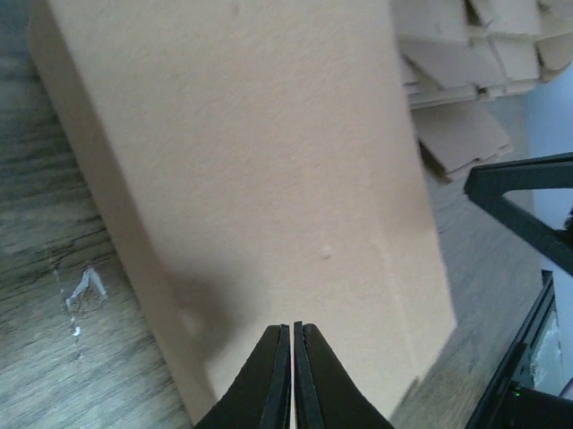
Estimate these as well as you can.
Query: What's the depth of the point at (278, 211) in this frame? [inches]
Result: About 4.7 inches.
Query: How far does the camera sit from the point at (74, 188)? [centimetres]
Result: Looks like 12.1 centimetres.
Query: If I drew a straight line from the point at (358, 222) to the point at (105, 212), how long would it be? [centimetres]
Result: Roughly 9.6 centimetres in a straight line.
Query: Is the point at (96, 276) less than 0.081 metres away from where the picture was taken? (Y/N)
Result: N
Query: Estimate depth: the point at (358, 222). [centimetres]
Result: That's 14.7 centimetres.
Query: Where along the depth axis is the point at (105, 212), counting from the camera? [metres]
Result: Roughly 0.118 metres from the viewpoint.
